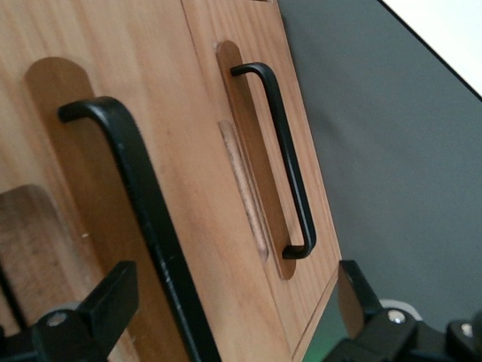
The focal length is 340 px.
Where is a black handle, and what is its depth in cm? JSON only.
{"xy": [116, 122], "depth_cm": 13.4}
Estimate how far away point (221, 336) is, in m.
0.217
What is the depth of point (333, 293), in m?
0.449
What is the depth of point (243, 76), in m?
0.286
